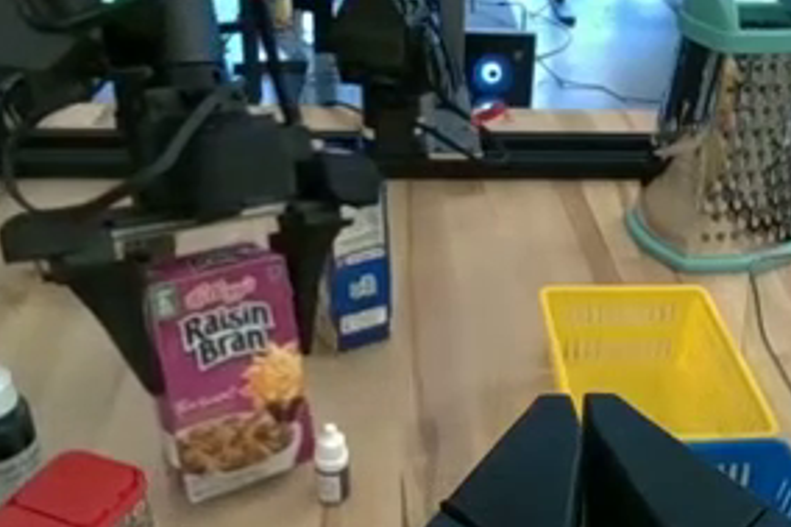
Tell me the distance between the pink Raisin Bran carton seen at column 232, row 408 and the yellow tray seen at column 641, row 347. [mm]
271
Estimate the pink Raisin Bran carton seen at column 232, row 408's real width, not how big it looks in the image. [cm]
6.9
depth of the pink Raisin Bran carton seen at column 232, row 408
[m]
0.465
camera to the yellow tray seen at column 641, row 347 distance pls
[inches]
23.8
